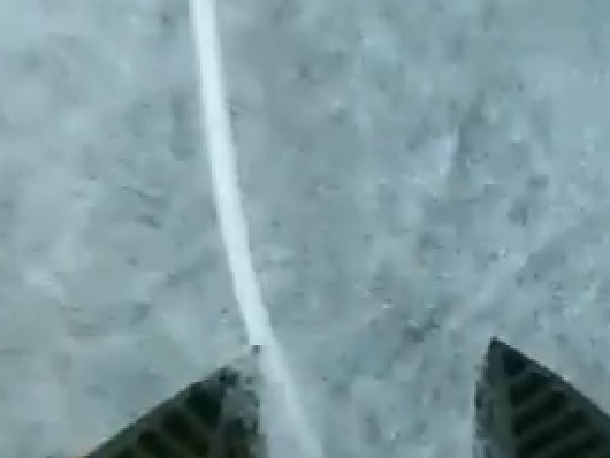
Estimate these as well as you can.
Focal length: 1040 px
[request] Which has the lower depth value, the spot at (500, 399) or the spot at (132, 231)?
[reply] Between the spot at (132, 231) and the spot at (500, 399), the nearer to the camera turns out to be the spot at (500, 399).
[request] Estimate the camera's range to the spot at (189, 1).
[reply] The distance between the lens and the spot at (189, 1) is 152 mm.
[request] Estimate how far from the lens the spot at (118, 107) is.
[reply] The estimated depth of the spot at (118, 107) from the camera is 154 mm.
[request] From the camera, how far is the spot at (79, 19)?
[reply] The distance between the lens and the spot at (79, 19) is 155 mm.
